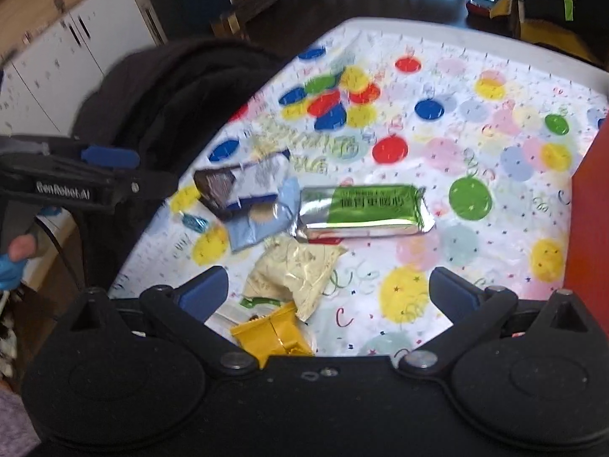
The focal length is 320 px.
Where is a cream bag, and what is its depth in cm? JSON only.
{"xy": [294, 273], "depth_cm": 23.0}
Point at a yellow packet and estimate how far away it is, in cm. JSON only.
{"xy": [271, 333], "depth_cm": 21.3}
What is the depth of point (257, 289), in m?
0.247
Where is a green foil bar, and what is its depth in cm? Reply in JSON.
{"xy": [364, 210], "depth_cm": 27.4}
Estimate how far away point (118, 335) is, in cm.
5.4
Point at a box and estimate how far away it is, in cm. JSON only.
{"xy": [597, 241], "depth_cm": 17.7}
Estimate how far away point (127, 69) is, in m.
0.405
